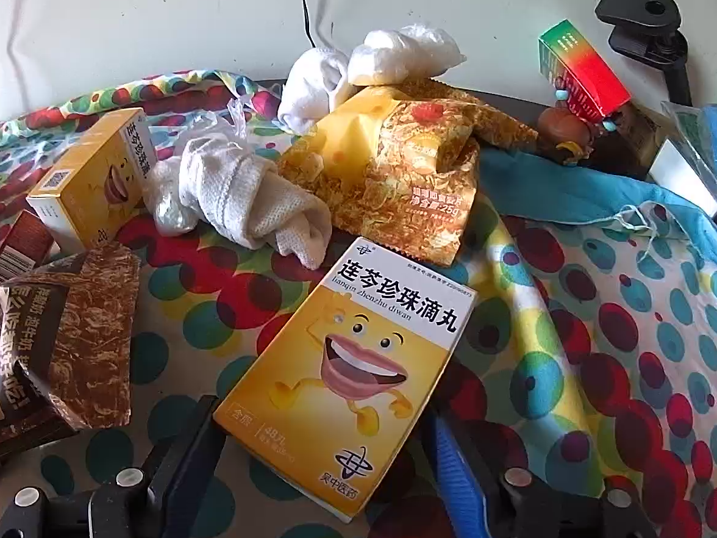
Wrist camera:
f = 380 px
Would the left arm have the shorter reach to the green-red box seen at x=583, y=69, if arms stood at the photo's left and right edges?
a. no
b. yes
a. no
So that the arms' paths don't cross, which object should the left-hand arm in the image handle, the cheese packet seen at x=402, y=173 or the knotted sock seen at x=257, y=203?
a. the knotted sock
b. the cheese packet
a. the knotted sock
